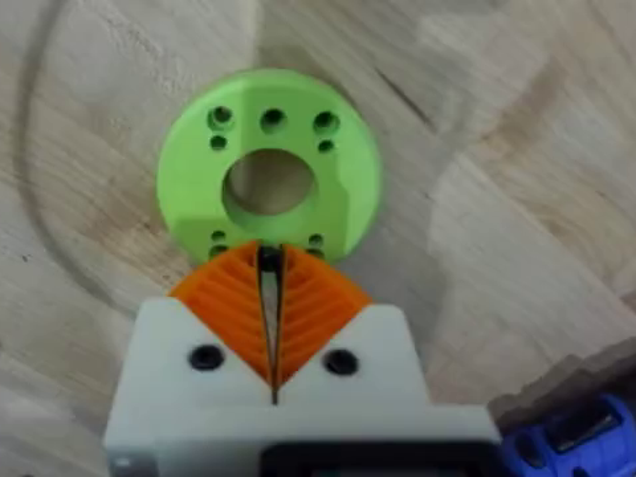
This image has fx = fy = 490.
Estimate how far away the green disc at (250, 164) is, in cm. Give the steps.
True size ≈ 8.3 cm
Edges: (159, 165), (379, 163)
Size in pixels = sqrt((379 - 159)^2 + (165 - 163)^2) = 220 px
Depth = focal length * true size / size in pixels = 490 * 8.3 / 220 = 18.5 cm
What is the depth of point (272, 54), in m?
0.18
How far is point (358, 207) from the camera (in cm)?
19.1
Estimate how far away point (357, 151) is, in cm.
18.0
